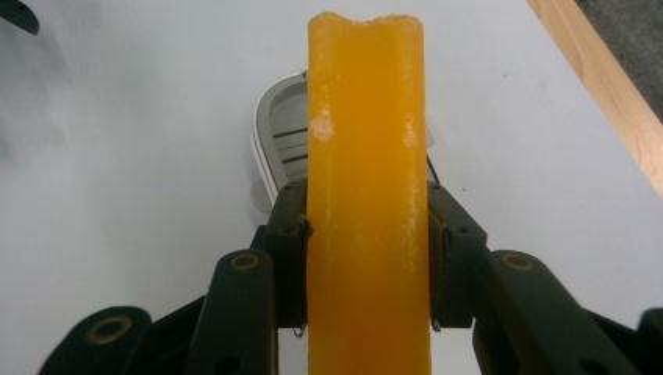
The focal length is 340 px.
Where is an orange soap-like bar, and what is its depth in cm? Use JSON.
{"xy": [366, 205], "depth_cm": 8.2}
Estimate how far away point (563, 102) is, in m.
0.254
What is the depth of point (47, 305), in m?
0.209
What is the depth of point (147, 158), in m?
0.231
